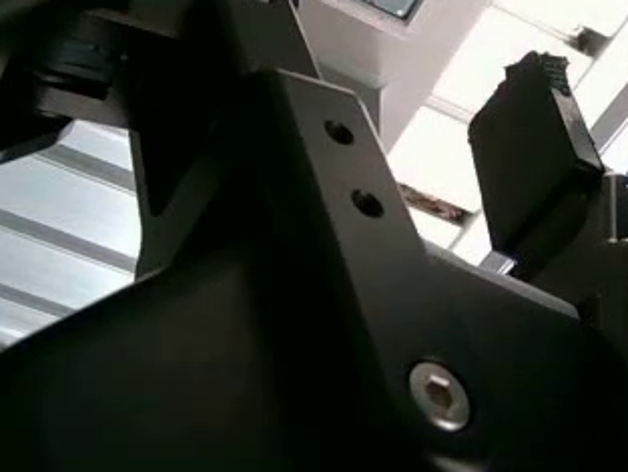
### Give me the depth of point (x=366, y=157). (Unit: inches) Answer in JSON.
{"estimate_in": 3.6}

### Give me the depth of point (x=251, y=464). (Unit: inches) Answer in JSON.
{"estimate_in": 2.7}

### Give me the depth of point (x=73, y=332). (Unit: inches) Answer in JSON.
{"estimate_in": 2.7}

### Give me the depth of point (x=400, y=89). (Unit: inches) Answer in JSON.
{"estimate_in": 9.7}

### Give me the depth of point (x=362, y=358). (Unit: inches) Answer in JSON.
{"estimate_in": 2.8}

